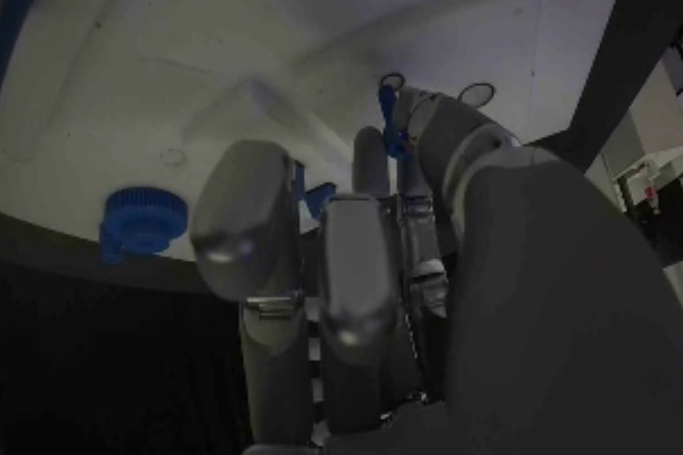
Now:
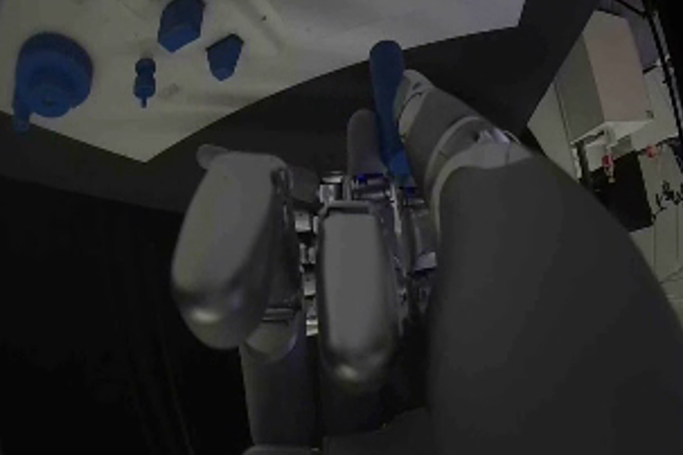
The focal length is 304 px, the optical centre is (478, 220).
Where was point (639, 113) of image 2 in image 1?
[677, 141]
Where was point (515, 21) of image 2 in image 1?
[566, 126]
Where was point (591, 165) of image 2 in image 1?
[635, 198]
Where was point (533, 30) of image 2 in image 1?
[580, 129]
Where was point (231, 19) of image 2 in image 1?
[325, 172]
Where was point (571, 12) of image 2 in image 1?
[614, 107]
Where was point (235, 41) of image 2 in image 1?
[329, 188]
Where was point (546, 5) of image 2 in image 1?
[593, 108]
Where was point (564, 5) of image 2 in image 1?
[609, 104]
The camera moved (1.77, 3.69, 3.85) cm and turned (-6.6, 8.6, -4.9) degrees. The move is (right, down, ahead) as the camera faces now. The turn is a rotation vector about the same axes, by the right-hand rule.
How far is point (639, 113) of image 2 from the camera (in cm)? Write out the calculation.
Same point in image 1: (677, 141)
Lens distortion: too large to triangulate
Estimated depth ≈ 159.0 cm
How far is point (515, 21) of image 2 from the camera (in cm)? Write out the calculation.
Same point in image 1: (566, 126)
Lens distortion: too large to triangulate
Estimated depth ≈ 22.9 cm
